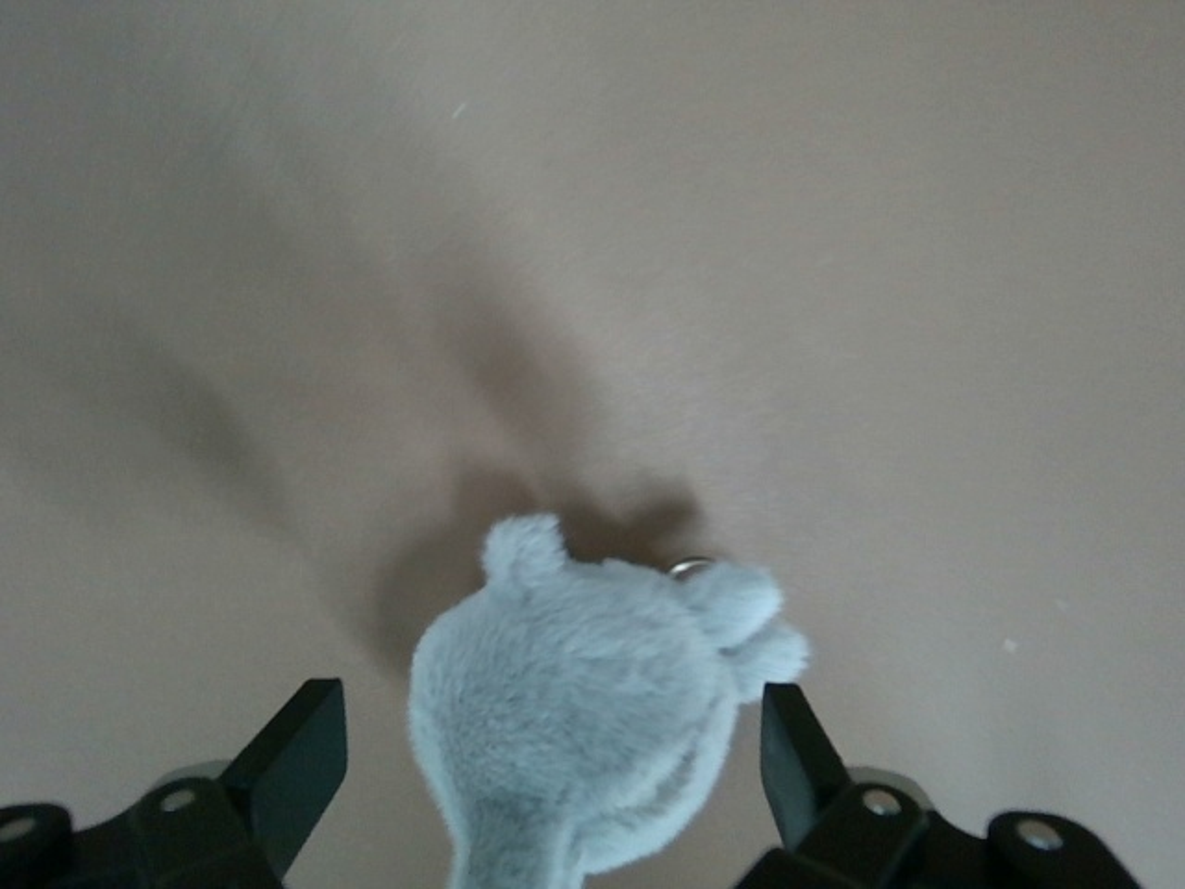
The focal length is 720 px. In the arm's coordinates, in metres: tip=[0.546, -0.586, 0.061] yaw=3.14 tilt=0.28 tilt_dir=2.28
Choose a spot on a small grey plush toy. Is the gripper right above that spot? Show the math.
Small grey plush toy: pixel (578, 689)
Going straight down, the gripper lands at: (553, 723)
Gap right in the image ≈ 0.006 m
Gap up in the image ≈ 0.007 m
Image right, in the arm's axes = (cos(yaw), sin(yaw)) = (cos(3.14), sin(3.14)) = (-1.000, 0.002)
Image up, in the arm's axes = (-sin(yaw), cos(yaw)) = (-0.002, -1.000)
Move = gap right × image right + gap up × image up = 0.006 × (-1.000, 0.002) + 0.007 × (-0.002, -1.000) = (-0.006, -0.007) m
Goal = tip + move = (0.546, -0.586) + (-0.006, -0.007) = (0.540, -0.593) m
Distance to move = √((-0.006)² + (-0.007)²) = 0.009 m
Lined up (within 0.02 m)? 0.009 < 0.02, so yes
